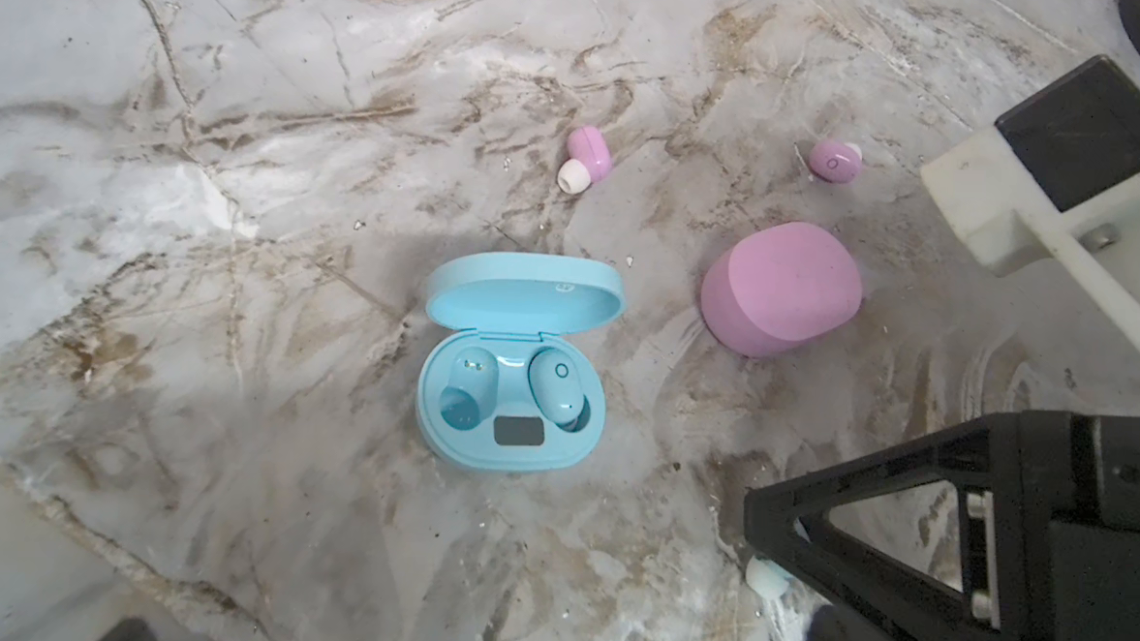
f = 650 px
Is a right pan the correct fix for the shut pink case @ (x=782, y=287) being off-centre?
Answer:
yes
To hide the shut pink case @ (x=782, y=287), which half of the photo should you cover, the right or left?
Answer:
right
